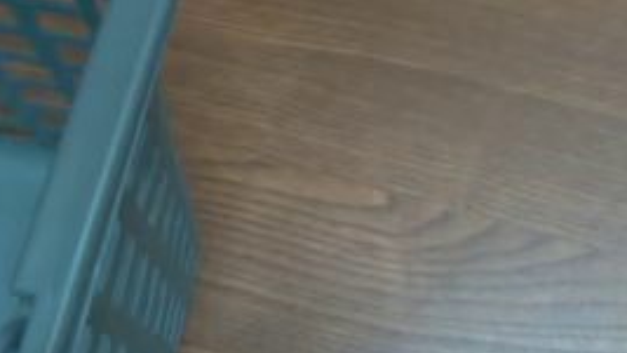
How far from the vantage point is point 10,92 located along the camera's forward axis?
16.57 inches

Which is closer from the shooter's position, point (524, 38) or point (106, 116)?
point (106, 116)

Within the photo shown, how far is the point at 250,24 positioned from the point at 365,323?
0.214m

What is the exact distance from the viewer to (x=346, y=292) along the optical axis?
45.6cm

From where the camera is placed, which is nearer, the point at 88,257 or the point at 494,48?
the point at 88,257

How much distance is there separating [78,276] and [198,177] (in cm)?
31.2

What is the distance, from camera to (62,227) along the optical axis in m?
0.181

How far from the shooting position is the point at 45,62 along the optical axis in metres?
0.372

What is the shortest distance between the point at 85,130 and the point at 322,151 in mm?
306

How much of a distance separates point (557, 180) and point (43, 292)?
368 mm

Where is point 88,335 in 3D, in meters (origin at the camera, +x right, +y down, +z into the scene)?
(-0.070, 0.050, 0.241)

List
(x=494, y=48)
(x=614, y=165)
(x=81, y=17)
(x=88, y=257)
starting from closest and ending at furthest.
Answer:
(x=88, y=257), (x=81, y=17), (x=614, y=165), (x=494, y=48)

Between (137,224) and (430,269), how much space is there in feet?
0.737

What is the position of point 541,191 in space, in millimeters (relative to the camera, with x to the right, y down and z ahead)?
(143, 10, 471)

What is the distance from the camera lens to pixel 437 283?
454 millimetres

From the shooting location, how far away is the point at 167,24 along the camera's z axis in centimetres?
20.2

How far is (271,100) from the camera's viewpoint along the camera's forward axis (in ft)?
1.657

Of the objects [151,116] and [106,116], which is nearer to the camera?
[106,116]

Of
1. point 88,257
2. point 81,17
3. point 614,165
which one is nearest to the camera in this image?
point 88,257

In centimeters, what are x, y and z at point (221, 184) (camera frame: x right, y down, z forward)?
(-5.6, 0.6, 48.6)

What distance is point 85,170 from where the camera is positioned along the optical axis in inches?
7.31

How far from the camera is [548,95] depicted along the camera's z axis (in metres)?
0.495

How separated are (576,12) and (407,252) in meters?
0.204
